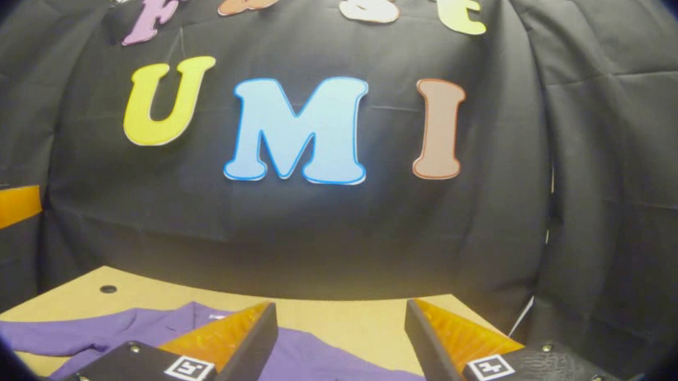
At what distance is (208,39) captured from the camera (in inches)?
25.74

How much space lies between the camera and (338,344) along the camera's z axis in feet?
1.490

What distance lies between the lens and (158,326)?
0.386 meters

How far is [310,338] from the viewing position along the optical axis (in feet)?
1.378

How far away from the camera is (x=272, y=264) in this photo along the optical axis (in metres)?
0.651

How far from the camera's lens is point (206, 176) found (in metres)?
0.631

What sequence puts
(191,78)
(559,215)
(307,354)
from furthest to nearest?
(191,78), (559,215), (307,354)

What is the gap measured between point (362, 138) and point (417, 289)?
512 mm

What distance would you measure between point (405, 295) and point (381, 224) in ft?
0.872

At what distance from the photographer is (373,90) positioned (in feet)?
2.113

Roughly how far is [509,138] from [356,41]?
54.5 cm

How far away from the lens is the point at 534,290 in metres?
0.600

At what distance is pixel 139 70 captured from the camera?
0.623 meters

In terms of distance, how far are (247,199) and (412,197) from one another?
41.9 centimetres

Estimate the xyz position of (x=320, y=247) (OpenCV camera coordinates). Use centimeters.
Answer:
(-4.8, 16.5, 65.5)

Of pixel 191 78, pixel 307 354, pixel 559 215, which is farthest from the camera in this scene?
pixel 191 78

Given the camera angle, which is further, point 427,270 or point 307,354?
point 427,270

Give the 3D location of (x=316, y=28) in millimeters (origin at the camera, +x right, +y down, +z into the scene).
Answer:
(-68, -547, 651)

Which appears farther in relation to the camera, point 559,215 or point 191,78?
point 191,78

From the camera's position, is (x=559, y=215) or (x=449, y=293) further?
(x=449, y=293)

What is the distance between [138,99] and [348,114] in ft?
2.228

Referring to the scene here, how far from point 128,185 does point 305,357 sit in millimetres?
706

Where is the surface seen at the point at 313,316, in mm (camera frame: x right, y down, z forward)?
(-61, 338, 562)
